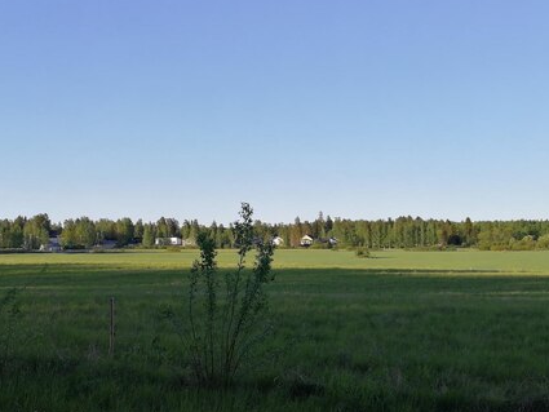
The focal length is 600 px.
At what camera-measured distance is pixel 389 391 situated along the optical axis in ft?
23.6

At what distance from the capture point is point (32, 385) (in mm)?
6925

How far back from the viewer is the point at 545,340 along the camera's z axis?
14604mm

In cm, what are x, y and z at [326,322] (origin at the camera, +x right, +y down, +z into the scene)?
(157, 352, 1800)

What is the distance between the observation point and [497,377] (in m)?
9.83

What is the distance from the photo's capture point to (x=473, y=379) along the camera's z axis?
944 cm

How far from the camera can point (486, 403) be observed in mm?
7032

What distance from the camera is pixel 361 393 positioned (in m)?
7.12

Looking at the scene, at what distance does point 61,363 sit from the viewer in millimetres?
8450

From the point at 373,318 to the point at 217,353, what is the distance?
1135 cm

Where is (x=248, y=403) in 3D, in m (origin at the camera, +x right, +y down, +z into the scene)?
(-0.27, 2.13, 6.45)

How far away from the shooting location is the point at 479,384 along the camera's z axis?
851 cm

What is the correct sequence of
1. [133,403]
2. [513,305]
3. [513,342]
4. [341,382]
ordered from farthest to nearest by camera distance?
[513,305] → [513,342] → [341,382] → [133,403]

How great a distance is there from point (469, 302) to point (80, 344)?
59.7 feet

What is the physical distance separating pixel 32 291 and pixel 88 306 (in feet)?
42.2

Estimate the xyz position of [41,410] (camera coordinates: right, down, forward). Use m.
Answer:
(-2.30, 2.03, 6.09)

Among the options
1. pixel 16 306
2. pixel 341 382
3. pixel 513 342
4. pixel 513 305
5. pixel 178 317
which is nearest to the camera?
pixel 341 382

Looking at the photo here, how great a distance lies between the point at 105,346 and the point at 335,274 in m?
50.8

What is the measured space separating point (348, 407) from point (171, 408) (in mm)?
1933

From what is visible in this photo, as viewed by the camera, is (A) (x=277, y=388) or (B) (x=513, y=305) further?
(B) (x=513, y=305)

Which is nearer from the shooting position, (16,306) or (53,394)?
(53,394)

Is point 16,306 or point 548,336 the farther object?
point 548,336

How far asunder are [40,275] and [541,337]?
50639 millimetres
